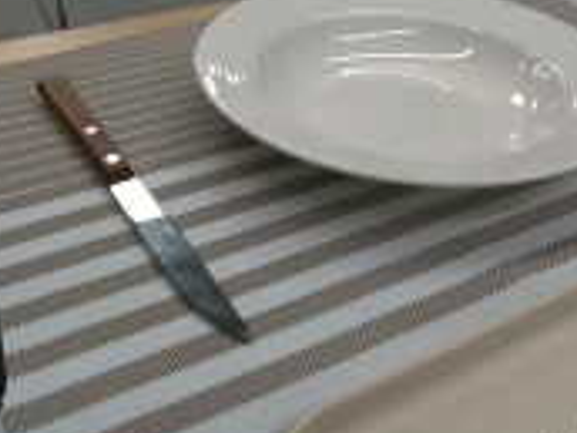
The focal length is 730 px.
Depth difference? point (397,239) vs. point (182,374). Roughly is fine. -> 62 millimetres
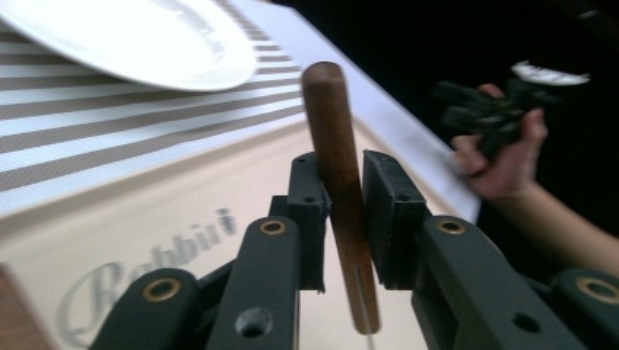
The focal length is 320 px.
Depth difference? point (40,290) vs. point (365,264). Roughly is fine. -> 27 millimetres
